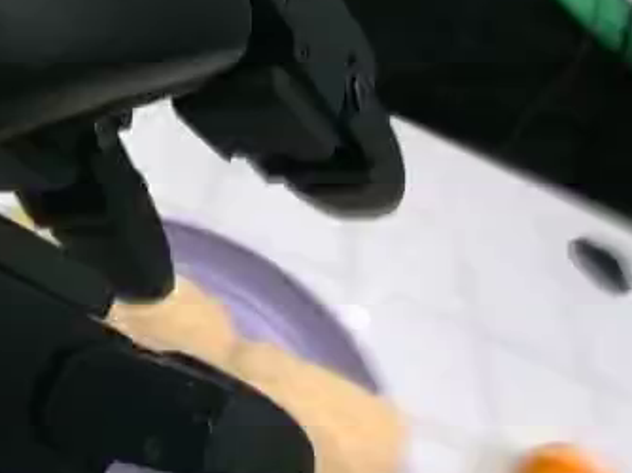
<question>farther from camera: the spot at pixel [358, 258] or the spot at pixel [485, 97]? Answer in JSON.</question>
<answer>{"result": "spot at pixel [485, 97]"}</answer>
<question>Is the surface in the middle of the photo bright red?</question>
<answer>No, the surface is white.</answer>
<question>Camera-to-spot near [349, 456] range? I need it in cm. Answer in JSON.</question>
<answer>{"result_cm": 27.7}</answer>
<question>Can you tell if the spot at pixel [509, 373] is closer to the camera than the spot at pixel [337, 451]? Answer in JSON.</question>
<answer>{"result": false}</answer>
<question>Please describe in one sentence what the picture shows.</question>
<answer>The picture is a blurry close view of black robotic gripper fingers above a purple round dish holding tan items on a white surface, with a small dark object and part of an orange object to the right.</answer>
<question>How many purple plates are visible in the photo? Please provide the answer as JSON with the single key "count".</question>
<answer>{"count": 1}</answer>
<question>Give me the direct distance from the spot near [349, 456] to the spot at pixel [523, 74]. I need it in cm. Answer in JSON.</question>
<answer>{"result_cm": 66.1}</answer>
